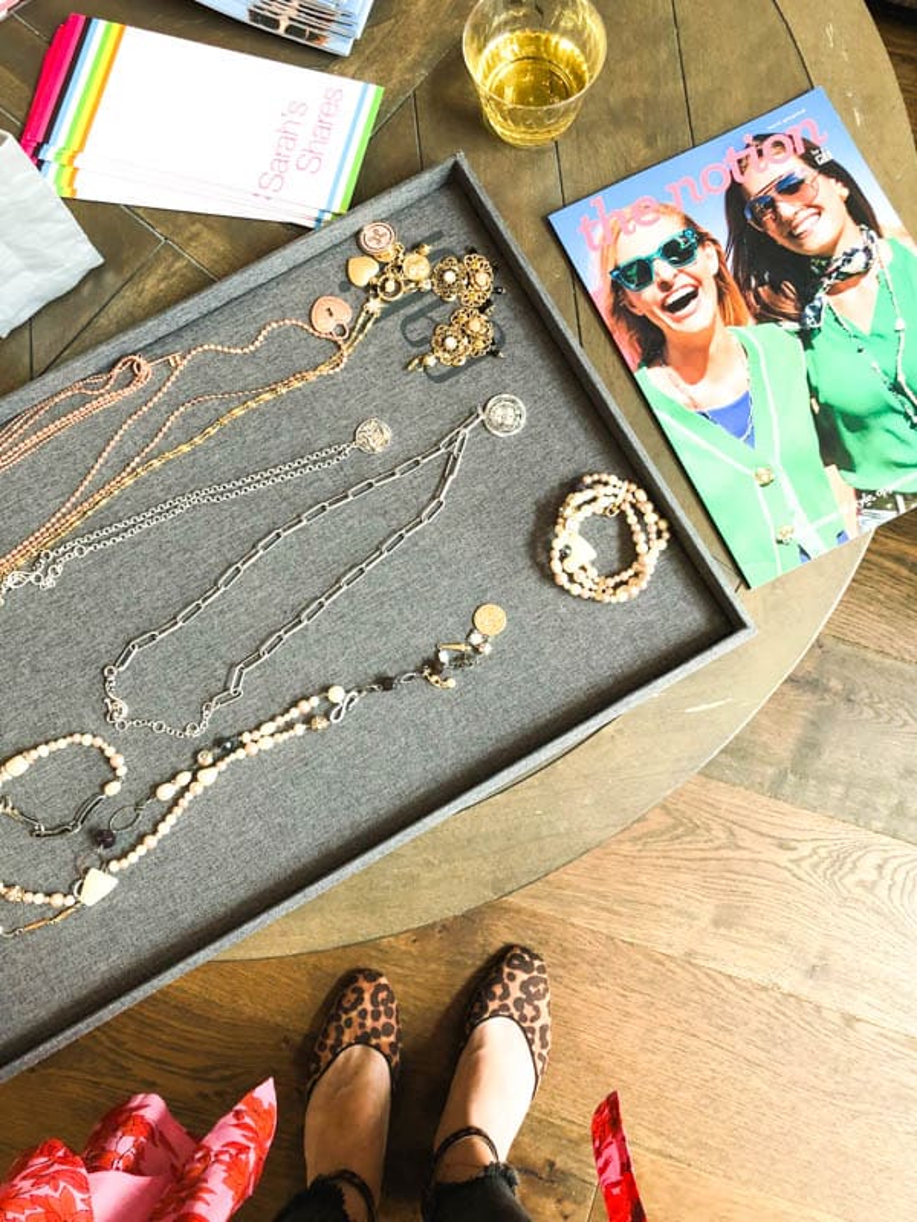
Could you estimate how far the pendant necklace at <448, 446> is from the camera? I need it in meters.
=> The camera is 0.824 meters from the pendant necklace at <448, 446>.
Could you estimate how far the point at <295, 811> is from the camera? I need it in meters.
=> The camera is 0.796 meters from the point at <295, 811>.
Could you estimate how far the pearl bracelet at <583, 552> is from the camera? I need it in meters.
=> The camera is 0.811 meters from the pearl bracelet at <583, 552>.
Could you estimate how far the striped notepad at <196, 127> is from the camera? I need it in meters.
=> The camera is 0.845 meters from the striped notepad at <196, 127>.
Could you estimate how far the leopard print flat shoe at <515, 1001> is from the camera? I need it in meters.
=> The camera is 1.190 meters from the leopard print flat shoe at <515, 1001>.
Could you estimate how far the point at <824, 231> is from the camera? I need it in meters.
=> The camera is 0.855 meters from the point at <824, 231>.
